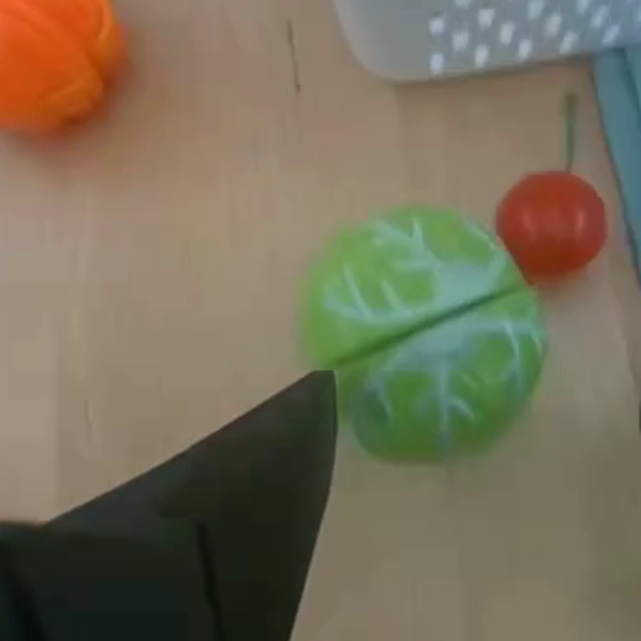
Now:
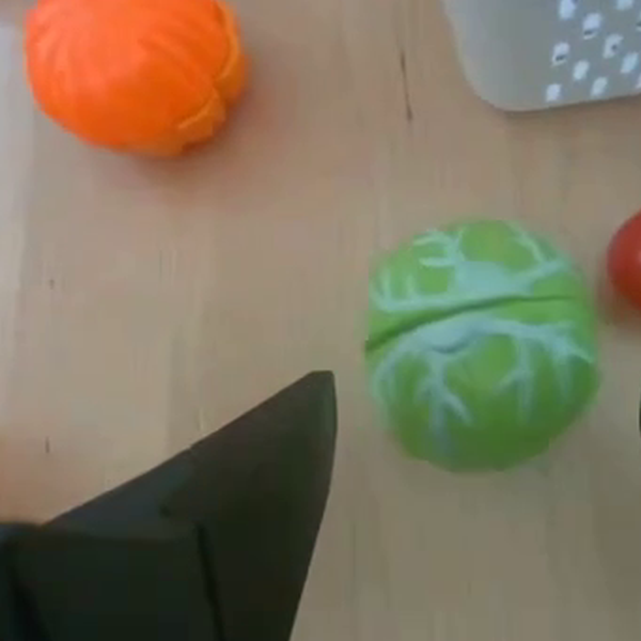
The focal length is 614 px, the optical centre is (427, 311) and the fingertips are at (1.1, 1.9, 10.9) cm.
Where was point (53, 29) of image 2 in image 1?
out of view
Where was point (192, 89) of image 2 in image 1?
[62, 58]
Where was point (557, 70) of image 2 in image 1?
[438, 40]
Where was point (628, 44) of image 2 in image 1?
[503, 14]
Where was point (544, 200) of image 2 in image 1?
[433, 169]
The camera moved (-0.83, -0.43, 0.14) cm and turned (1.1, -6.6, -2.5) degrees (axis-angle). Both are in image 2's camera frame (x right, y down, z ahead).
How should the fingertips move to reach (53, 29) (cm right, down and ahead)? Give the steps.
Match in image 1: out of view, so can't triangulate
Depth ≈ 14.6 cm
Right of the camera = (x - centre x) * depth / focal length = (53 - 427) * 14.6 / 614 = -8.9 cm
Down from the camera = (y - centre y) * depth / focal length = (29 - 311) * 14.6 / 614 = -6.7 cm
From the fingertips = (right, down, depth) - fingertips = (-8.9, -6.7, 14.6) - (1.1, 1.9, 10.9) = (-10.0, -8.6, 3.7) cm
Between the fingers? no
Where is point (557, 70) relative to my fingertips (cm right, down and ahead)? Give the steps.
Match in image 1: (438, 40)
Lens distortion: small
Without the rotation = (438, 40) rotated by (-1.1, 6.6, 2.5) degrees = (520, 54)
Disparity in x = 520 - 557 = -37 px
Pixels from centre = 520 - 427 = 93 px
Depth = (focal length * move right - pixels from centre * move ahead) / disparity = (614 * (-0.83) - 93 * 0.14) / (-37) = (-509.62 - 13.02) / (-37) = -522.64 / (-37) = 14.1 cm
Right of the camera = (x - centre x) * depth / focal length = (557 - 427) * 14.1 / 614 = 3.0 cm
Down from the camera = (y - centre y) * depth / focal length = (70 - 311) * 14.1 / 614 = -5.5 cm
From the fingertips = (right, down, depth) - fingertips = (3.0, -5.5, 14.1) - (1.1, 1.9, 10.9) = (1.9, -7.4, 3.2) cm
Between the fingers? no
